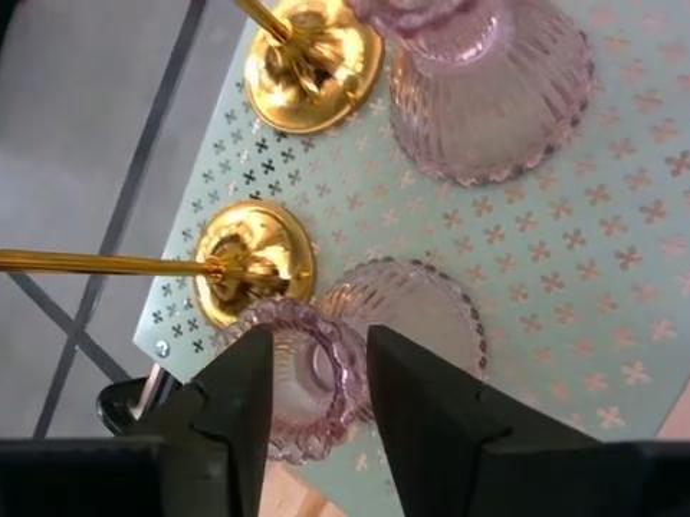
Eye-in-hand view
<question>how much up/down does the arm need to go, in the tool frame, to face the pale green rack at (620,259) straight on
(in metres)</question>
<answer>up: 0.004</answer>
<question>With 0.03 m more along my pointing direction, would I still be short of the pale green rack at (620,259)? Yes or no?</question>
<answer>yes</answer>
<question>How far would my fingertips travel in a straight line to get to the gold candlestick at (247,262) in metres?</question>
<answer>0.113</answer>
